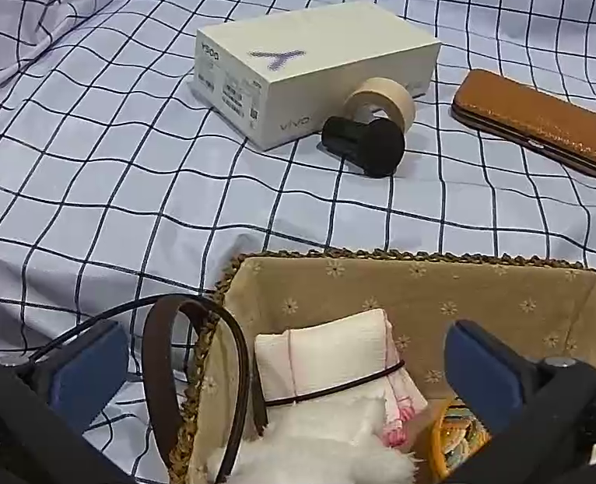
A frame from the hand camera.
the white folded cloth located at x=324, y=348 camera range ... 28.2 cm
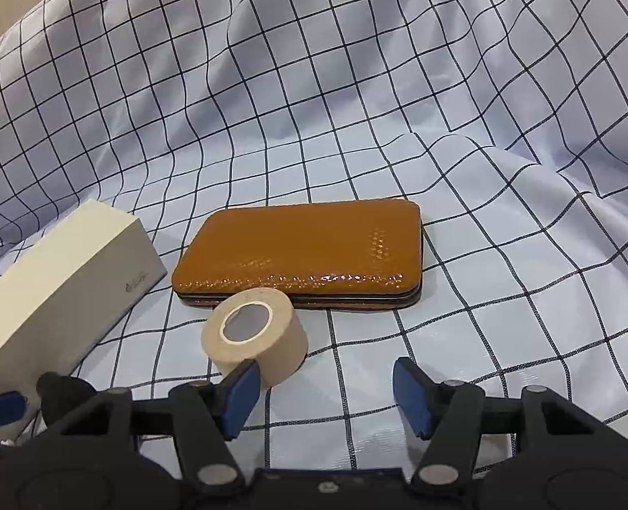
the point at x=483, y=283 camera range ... 19.0 cm
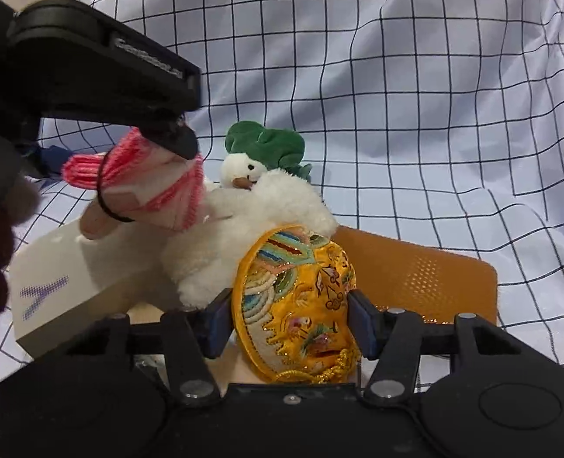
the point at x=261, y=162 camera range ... 28.6 cm
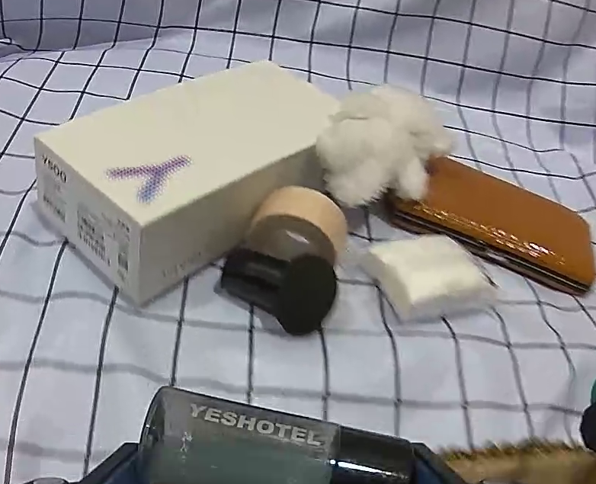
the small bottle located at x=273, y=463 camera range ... 12.2 cm
